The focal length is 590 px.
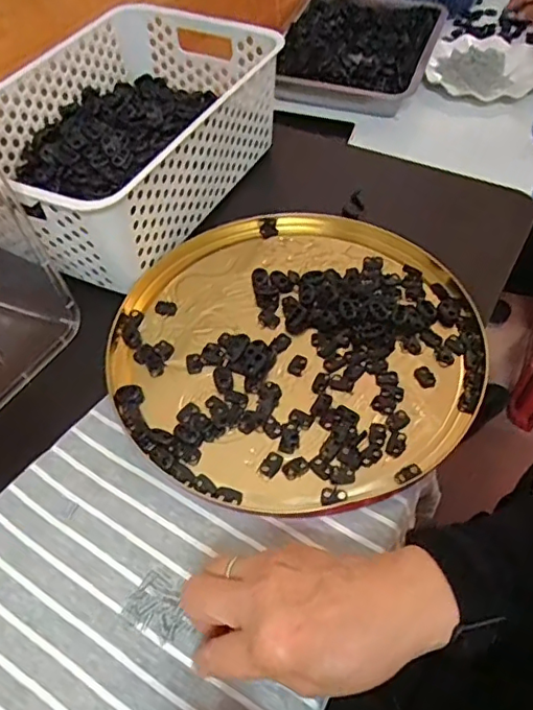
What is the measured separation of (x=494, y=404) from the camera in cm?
130.8

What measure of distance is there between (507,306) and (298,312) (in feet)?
3.51

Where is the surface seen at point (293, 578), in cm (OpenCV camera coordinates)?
(1.4, 11.7, 30.7)

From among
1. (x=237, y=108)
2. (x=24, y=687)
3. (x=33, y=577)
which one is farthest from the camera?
(x=237, y=108)

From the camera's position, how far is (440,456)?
1.383 feet

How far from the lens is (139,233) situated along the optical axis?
1.649 ft

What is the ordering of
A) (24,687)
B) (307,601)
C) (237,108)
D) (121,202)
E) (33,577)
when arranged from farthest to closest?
1. (237,108)
2. (121,202)
3. (33,577)
4. (24,687)
5. (307,601)

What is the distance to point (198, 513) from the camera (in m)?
0.40

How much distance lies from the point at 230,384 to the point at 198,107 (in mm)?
373

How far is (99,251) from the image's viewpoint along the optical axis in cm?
49.7

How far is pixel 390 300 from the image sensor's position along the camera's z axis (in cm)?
51.1

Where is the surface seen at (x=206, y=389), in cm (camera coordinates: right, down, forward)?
(-4.7, 2.7, 46.4)

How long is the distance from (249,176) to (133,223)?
24.0 cm

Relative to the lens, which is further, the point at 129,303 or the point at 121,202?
the point at 129,303

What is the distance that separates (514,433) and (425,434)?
3.212ft

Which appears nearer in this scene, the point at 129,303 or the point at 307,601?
the point at 307,601

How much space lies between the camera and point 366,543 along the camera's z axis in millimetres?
387

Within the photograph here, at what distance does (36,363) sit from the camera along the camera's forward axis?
497mm

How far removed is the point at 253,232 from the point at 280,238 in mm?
27

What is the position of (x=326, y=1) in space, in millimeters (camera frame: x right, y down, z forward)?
(103, -603, 1036)

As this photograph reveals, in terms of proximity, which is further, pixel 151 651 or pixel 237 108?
pixel 237 108

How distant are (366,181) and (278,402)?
383mm

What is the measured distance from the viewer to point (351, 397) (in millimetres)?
454
